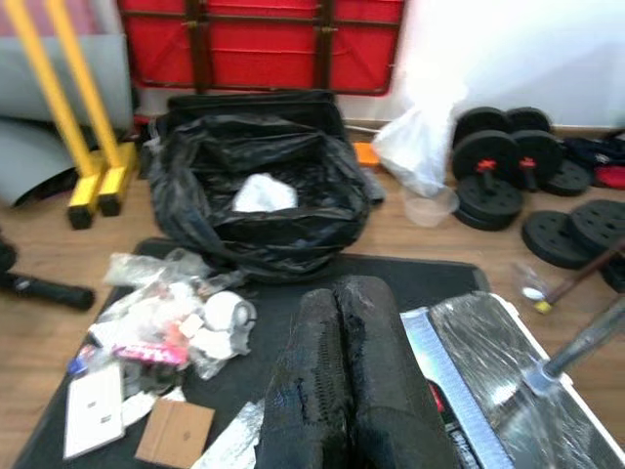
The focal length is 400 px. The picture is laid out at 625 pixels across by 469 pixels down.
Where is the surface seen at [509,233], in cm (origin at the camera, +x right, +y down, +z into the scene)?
(56.0, -0.3, 116.3)

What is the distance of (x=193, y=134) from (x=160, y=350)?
21.52 inches

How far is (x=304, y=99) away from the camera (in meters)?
1.04

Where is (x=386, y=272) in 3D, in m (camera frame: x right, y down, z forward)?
(0.174, 0.098, 1.020)

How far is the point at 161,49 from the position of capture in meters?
1.20

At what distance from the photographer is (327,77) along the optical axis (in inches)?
47.62

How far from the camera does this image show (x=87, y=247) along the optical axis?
1.05m

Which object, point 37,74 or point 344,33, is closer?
point 37,74

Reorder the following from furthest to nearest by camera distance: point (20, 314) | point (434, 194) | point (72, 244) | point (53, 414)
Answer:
point (434, 194)
point (72, 244)
point (20, 314)
point (53, 414)

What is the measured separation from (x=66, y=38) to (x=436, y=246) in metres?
1.07

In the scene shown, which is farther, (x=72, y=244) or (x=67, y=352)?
(x=72, y=244)

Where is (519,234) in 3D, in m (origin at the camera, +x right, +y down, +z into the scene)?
(0.588, 0.003, 1.162)

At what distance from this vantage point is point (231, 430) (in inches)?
27.90

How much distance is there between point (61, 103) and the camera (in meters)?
1.01

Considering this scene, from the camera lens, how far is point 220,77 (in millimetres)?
1264

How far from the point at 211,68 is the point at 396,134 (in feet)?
2.04

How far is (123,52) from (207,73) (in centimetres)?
23.8

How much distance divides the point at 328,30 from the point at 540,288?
900mm

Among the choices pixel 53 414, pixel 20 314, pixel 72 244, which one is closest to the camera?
pixel 53 414

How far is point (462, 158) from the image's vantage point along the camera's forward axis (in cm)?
122.6

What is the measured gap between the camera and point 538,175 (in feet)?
4.12

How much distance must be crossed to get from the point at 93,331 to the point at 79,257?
320 millimetres

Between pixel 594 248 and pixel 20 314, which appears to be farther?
pixel 594 248
